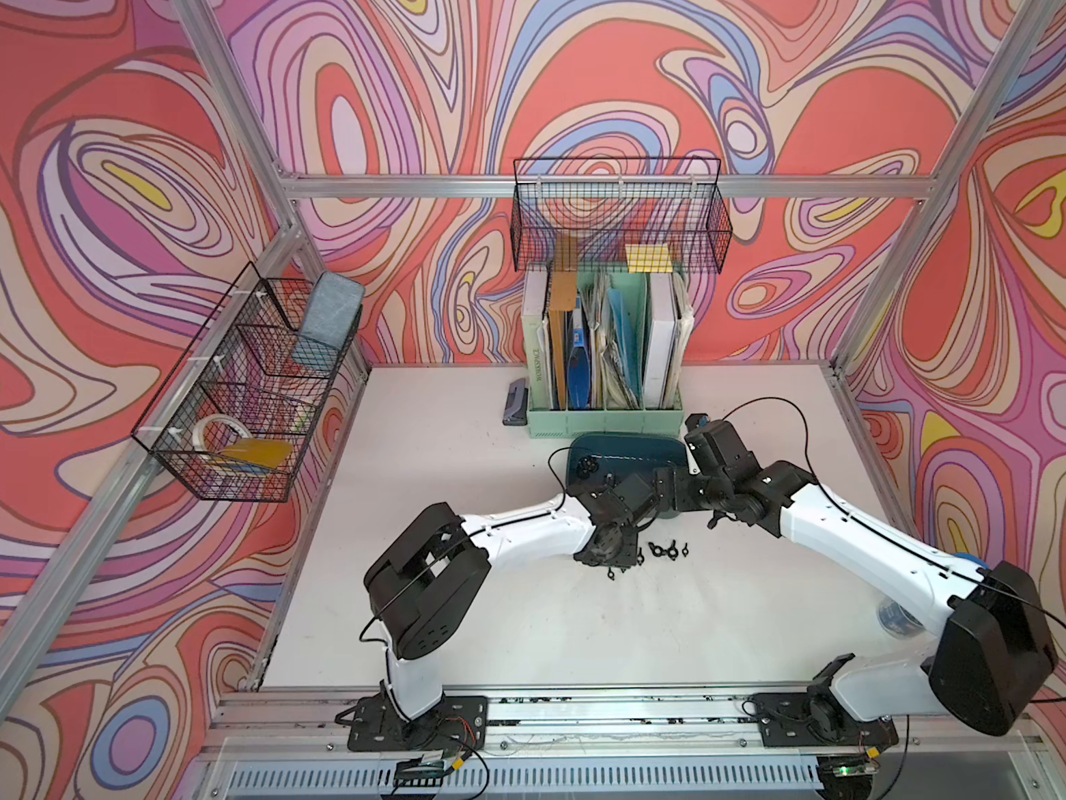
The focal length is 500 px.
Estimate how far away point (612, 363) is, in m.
0.959
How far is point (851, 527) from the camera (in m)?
0.524
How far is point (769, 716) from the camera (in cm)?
73.9
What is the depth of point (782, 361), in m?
1.272
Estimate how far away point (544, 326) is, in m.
0.912
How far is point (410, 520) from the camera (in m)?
0.502
